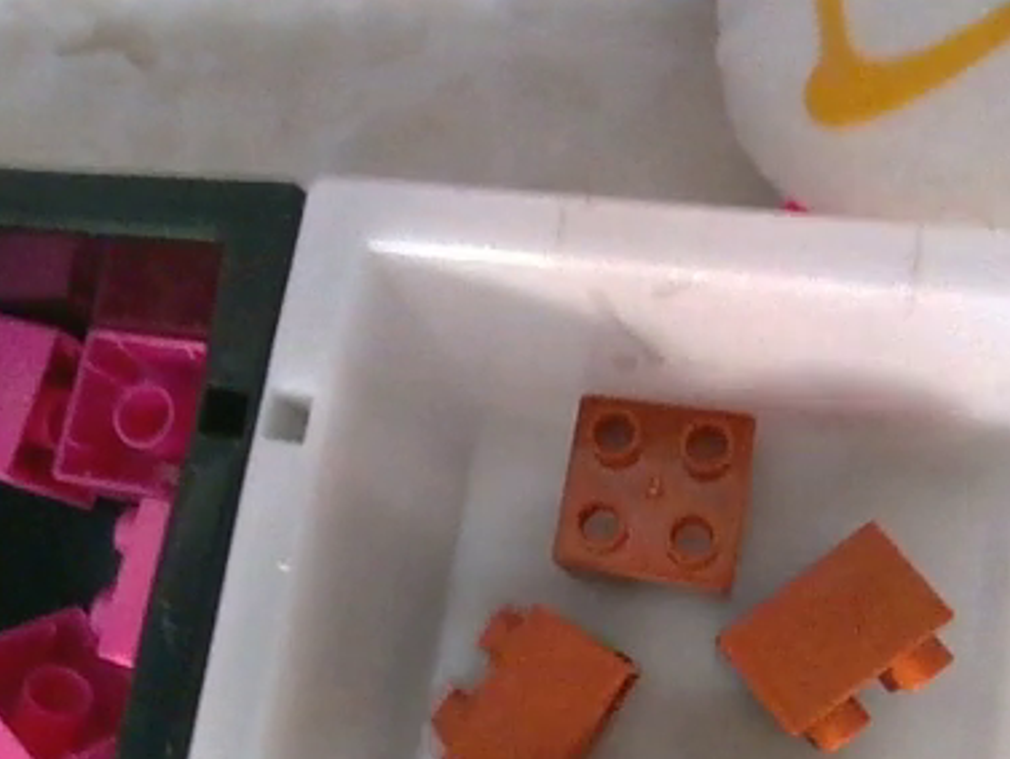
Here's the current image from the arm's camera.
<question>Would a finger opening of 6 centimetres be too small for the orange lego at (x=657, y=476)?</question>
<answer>No.</answer>
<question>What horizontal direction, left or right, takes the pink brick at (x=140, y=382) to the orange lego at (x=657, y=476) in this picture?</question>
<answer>Right.</answer>
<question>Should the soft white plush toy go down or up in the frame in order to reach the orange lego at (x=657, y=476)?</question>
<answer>Down.</answer>
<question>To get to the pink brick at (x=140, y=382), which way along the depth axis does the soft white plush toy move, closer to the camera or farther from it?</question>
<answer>Farther.</answer>
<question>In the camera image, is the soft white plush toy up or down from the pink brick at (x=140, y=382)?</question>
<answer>Up.</answer>
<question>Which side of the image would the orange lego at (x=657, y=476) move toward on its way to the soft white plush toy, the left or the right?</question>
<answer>Right.</answer>
